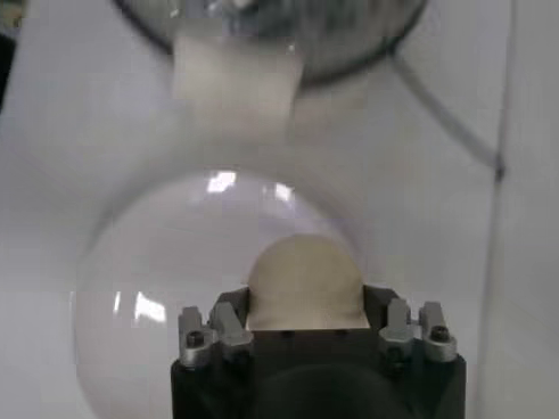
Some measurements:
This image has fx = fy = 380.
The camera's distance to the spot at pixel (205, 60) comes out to twenty-five centimetres.
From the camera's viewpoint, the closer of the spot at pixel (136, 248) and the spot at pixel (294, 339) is the spot at pixel (294, 339).
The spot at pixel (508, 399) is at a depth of forty-four centimetres.
